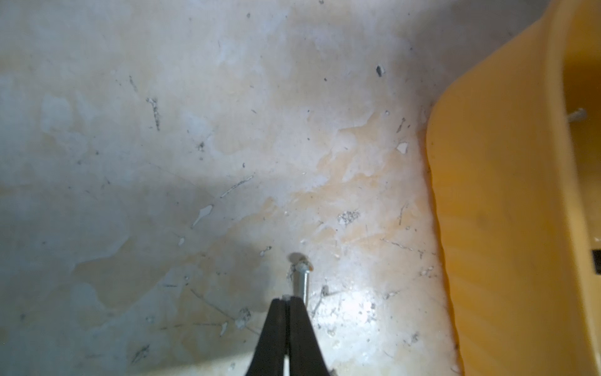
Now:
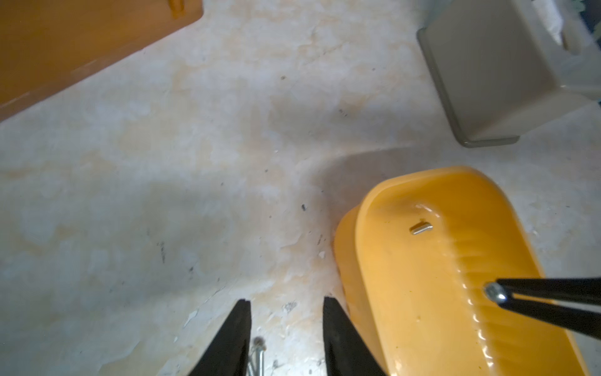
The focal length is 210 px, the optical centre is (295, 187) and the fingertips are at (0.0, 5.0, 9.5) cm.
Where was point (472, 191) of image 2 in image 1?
out of view
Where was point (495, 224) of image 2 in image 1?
out of view
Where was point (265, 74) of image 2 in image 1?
out of view
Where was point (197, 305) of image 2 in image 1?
[211, 199]
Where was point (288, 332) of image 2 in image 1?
[345, 251]
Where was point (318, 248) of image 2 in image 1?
[398, 137]
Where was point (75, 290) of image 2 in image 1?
[25, 155]
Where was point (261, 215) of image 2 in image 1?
[311, 74]
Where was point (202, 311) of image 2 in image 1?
[218, 208]
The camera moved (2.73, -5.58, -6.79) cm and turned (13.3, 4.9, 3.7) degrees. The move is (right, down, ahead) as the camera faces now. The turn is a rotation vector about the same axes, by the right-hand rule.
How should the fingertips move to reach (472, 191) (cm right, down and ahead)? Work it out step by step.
In image 1: out of view, so can't triangulate
Depth ≈ 19.5 cm
Right of the camera = (x − centre x) × depth ÷ focal length = (472 − 295) × 19.5 ÷ 210 = 16.4 cm
Down from the camera = (y − centre y) × depth ÷ focal length = (191 − 187) × 19.5 ÷ 210 = 0.4 cm
Offset = (right, down, depth) − fingertips = (16.4, 0.4, 19.5) − (0.0, 5.0, 9.5) = (16.4, -4.6, 10.0) cm
Would the fingertips close on that exact spot? no
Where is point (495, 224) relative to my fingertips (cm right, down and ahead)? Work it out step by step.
In image 1: out of view, so can't triangulate
Depth ≈ 19.3 cm
Right of the camera ≈ 18.5 cm
Down from the camera ≈ 3.2 cm
Offset = (right, down, depth) − fingertips = (18.5, 3.2, 19.3) − (0.0, 5.0, 9.5) = (18.5, -1.8, 9.8) cm
Would the fingertips close on that exact spot? no
